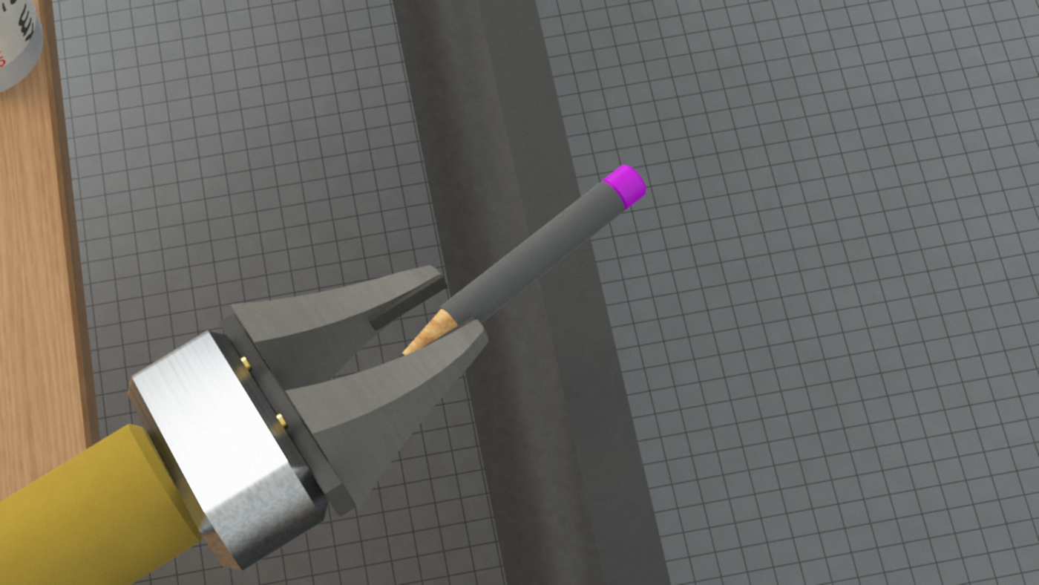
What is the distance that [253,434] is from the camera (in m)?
0.650

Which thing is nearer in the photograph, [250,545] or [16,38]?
[250,545]

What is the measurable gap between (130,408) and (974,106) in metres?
0.634

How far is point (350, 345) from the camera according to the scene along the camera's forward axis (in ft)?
2.268

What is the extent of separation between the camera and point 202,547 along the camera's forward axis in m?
1.460

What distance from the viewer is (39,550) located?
2.112 ft

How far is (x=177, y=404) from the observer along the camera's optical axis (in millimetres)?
674

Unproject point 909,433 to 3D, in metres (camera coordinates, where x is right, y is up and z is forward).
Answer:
(0.260, -0.094, 1.487)

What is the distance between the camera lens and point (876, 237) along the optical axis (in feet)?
5.106

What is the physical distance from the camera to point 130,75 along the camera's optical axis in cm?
163.1

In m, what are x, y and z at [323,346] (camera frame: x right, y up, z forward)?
(-0.060, -0.017, 0.687)

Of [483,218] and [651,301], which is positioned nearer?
[483,218]

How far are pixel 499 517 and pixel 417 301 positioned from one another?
2.282 ft

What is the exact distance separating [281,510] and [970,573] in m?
0.888

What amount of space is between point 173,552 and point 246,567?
30mm

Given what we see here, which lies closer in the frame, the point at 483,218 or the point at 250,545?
the point at 250,545

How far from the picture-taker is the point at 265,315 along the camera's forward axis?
2.264ft

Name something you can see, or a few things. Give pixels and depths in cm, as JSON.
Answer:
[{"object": "marker", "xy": [536, 254], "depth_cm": 67.9}]
